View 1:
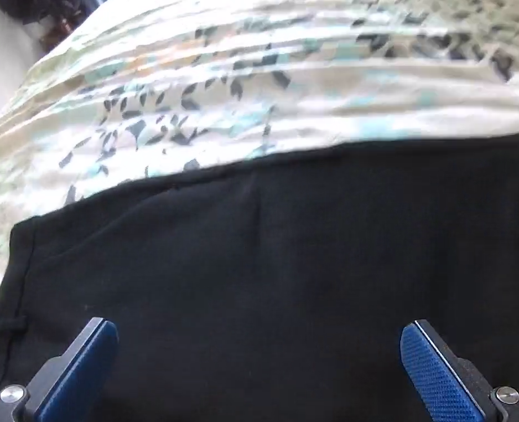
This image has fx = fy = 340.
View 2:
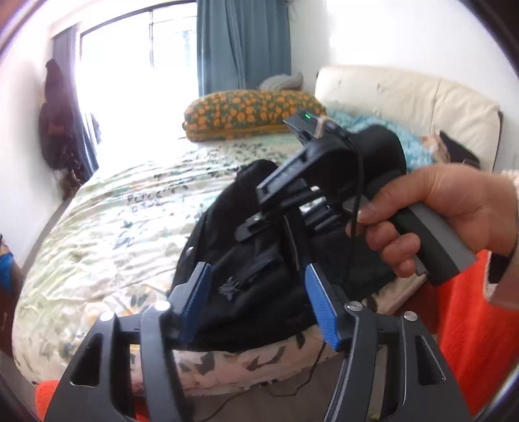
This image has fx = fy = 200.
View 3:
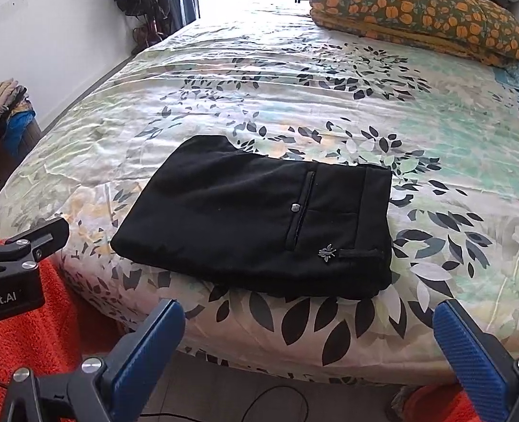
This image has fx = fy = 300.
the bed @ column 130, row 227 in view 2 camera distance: 0.475 m
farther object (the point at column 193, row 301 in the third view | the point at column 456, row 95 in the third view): The point at column 456, row 95 in the third view
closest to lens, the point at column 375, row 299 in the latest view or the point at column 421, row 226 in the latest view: The point at column 375, row 299 in the latest view
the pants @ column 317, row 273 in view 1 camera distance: 0.179 m
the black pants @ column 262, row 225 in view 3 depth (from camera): 0.350 m
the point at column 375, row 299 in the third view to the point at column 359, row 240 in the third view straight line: 0.077 m
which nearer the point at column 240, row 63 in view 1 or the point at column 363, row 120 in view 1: The point at column 363, row 120 in view 1
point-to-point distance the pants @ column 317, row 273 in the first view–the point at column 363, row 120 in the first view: 0.146 m
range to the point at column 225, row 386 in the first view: 0.145 m
